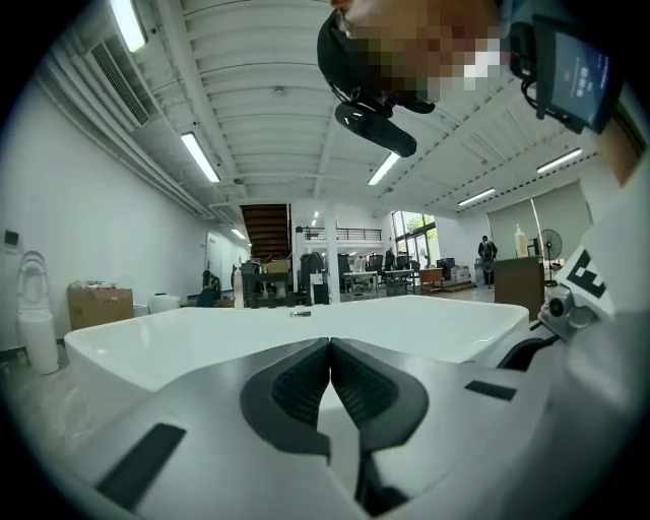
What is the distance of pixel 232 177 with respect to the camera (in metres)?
2.401

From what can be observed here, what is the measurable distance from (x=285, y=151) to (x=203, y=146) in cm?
139.7

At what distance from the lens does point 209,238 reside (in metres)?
4.005

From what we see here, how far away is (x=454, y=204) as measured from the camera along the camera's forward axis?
4023mm

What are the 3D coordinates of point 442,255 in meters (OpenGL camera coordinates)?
(4.470, 0.214, -5.162)

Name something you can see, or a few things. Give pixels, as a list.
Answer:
- bathtub (204, 330)

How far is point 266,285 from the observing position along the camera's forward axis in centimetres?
324.5

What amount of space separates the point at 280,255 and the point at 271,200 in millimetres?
1933

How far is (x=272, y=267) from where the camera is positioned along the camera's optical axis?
3.195m

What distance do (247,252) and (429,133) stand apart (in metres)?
5.912

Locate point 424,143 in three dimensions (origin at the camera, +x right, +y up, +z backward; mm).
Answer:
(1663, 2027, -1998)

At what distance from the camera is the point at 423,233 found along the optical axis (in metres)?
5.019

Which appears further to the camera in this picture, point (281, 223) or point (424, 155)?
point (281, 223)

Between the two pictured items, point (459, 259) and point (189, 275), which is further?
point (459, 259)

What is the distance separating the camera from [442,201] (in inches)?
153.71

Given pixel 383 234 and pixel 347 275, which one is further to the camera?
pixel 383 234

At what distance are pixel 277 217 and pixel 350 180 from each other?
2.279m

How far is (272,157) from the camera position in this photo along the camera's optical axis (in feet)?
7.785
